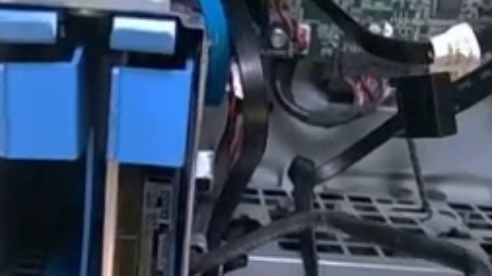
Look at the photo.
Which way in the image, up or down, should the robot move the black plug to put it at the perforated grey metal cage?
Down.
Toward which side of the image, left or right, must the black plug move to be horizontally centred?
Left.
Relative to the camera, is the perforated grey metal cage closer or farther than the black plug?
Farther.
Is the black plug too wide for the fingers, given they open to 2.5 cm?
No.
